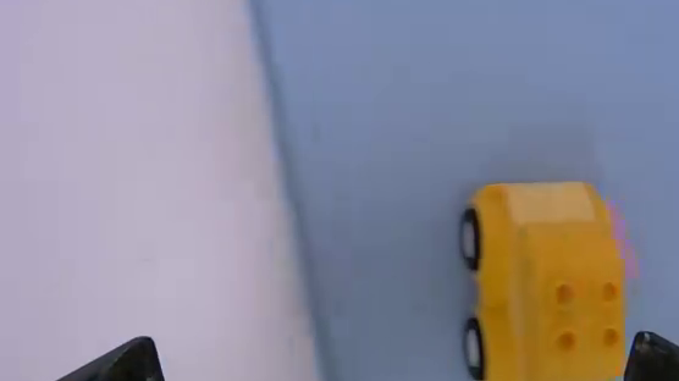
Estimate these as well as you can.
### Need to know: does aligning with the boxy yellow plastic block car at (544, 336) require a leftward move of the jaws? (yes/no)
no

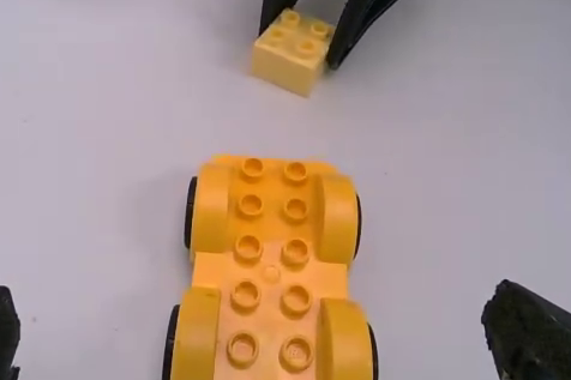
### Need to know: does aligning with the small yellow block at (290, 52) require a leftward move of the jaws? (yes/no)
no

